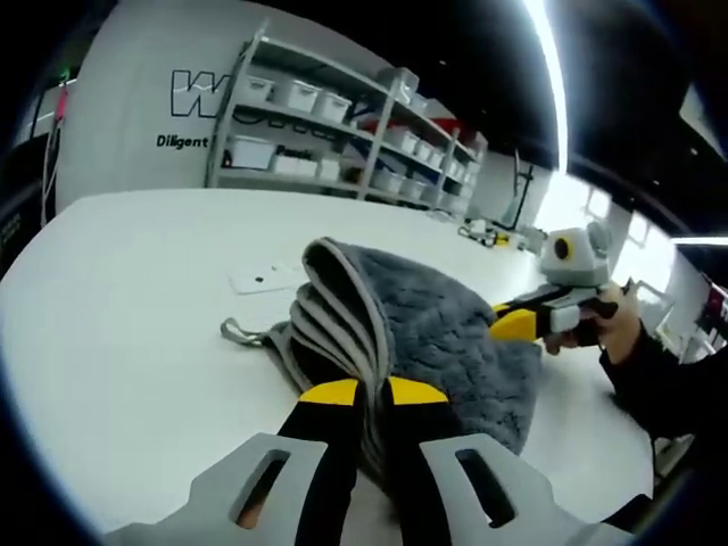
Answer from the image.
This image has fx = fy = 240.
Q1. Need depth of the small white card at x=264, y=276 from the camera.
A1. 0.28 metres

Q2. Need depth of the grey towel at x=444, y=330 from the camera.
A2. 0.15 metres

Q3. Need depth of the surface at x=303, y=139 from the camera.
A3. 2.35 metres

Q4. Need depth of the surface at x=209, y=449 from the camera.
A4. 0.09 metres

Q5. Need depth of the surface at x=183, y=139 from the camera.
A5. 1.48 metres

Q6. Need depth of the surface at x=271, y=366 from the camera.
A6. 0.16 metres

